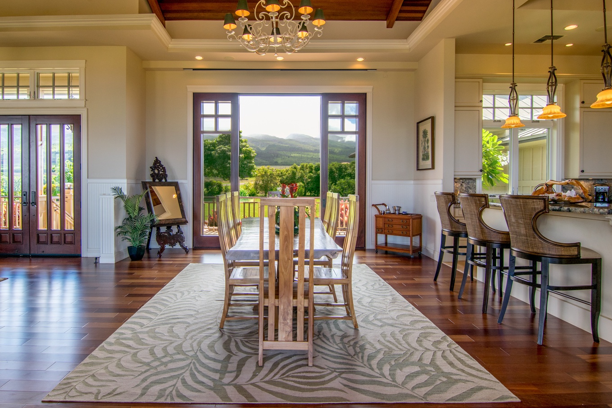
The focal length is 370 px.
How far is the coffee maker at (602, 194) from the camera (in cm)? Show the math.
Endpoints: (602, 185), (602, 206)
Real size ≈ 19.4 cm
Apparent size = 206 − 185 = 21 px
Depth = focal length × real size ÷ apparent size = 370 × 19.4 ÷ 21 = 341.8 cm
